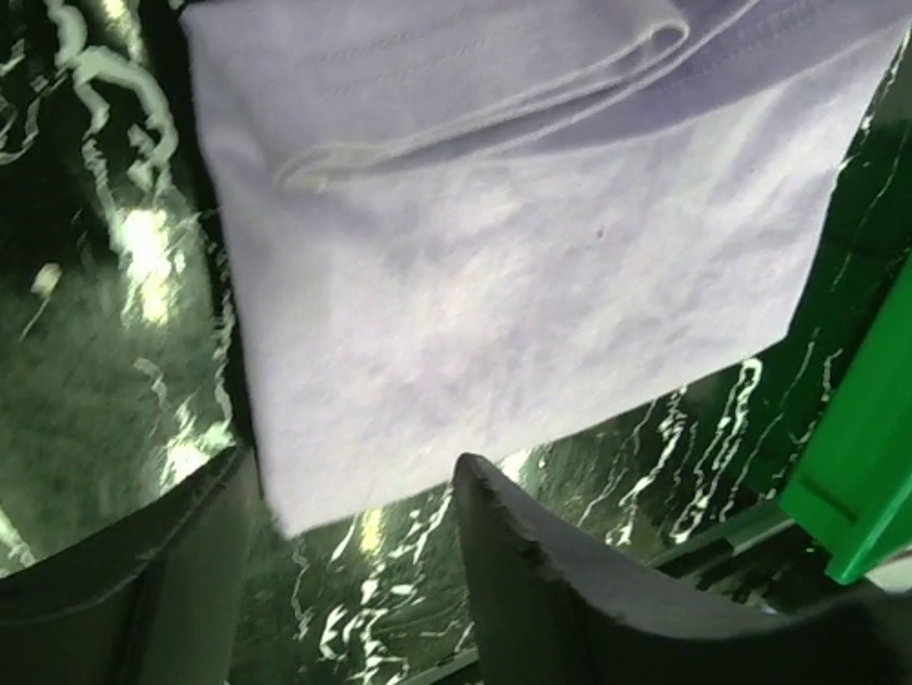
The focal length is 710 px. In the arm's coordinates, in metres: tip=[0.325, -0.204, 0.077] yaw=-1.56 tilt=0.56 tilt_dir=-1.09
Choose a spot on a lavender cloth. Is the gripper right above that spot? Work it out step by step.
Lavender cloth: pixel (525, 164)
Going straight down, the gripper lands at: (269, 358)
Gap right in the image ≈ 0.077 m
Gap up in the image ≈ 0.037 m
Image right, in the arm's axes = (cos(yaw), sin(yaw)) = (cos(-1.56), sin(-1.56)) = (0.011, -1.000)
Image up, in the arm's axes = (-sin(yaw), cos(yaw)) = (1.000, 0.011)
Move = gap right × image right + gap up × image up = 0.077 × (0.011, -1.000) + 0.037 × (1.000, 0.011) = (0.038, -0.077) m
Goal = tip + move = (0.325, -0.204) + (0.038, -0.077) = (0.363, -0.281) m
Distance to move = √(0.038² + (-0.077)²) = 0.086 m
Lined up (within 0.02 m)? 0.086 ≥ 0.02, so no
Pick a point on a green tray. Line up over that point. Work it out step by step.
Green tray: pixel (863, 492)
Going straight down, the gripper lands at: (269, 358)
Gap right in the image ≈ 0.350 m
Gap up in the image ≈ -0.192 m
Image right, in the arm's axes = (cos(yaw), sin(yaw)) = (cos(-1.56), sin(-1.56)) = (0.011, -1.000)
Image up, in the arm's axes = (-sin(yaw), cos(yaw)) = (1.000, 0.011)
Move = gap right × image right + gap up × image up = 0.350 × (0.011, -1.000) + (-0.192) × (1.000, 0.011) = (-0.188, -0.352) m
Goal = tip + move = (0.325, -0.204) + (-0.188, -0.352) = (0.137, -0.556) m
Distance to move = √((-0.188)² + (-0.352)²) = 0.399 m
Lined up already (within 0.02 m)? 0.399 ≥ 0.02, so no
